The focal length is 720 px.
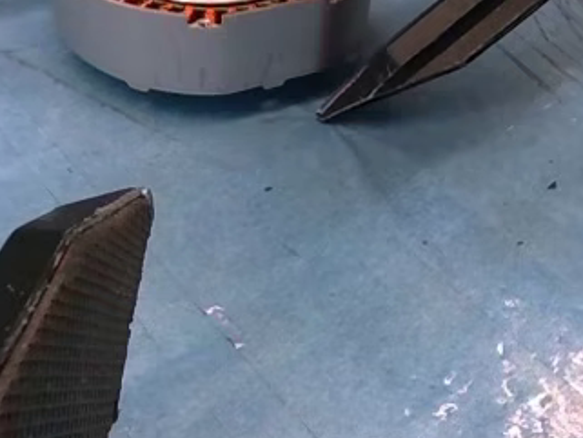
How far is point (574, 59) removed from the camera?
0.710ft

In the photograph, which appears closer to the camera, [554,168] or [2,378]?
[2,378]

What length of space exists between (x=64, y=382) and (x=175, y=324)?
7.0cm

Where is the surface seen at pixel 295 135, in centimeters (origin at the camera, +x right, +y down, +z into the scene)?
(0.1, -2.2, 18.6)

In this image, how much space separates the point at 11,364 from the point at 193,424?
0.07 m

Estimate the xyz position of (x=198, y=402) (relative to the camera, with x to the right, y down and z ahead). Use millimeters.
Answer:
(-17, 33, 136)

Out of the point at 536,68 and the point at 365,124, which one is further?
the point at 536,68

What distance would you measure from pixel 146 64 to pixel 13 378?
121mm

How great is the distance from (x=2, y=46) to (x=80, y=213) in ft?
0.46

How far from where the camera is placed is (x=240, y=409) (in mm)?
136

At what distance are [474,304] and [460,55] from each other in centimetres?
6.2

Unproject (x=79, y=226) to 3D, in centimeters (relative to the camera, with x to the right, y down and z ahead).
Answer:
(-2.4, 0.1, 8.3)

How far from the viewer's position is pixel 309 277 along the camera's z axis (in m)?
0.16

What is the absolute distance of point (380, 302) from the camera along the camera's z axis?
153mm

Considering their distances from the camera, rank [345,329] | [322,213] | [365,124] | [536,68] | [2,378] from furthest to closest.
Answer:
[536,68]
[365,124]
[322,213]
[345,329]
[2,378]

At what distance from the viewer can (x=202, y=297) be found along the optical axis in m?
0.15

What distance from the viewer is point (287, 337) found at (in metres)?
0.15

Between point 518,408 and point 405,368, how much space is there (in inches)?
0.89

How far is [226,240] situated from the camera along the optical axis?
6.36 inches

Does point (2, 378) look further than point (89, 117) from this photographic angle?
No

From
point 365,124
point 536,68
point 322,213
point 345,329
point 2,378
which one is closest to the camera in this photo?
point 2,378

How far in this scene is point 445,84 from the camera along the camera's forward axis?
0.20 meters

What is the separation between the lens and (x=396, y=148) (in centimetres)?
18.5
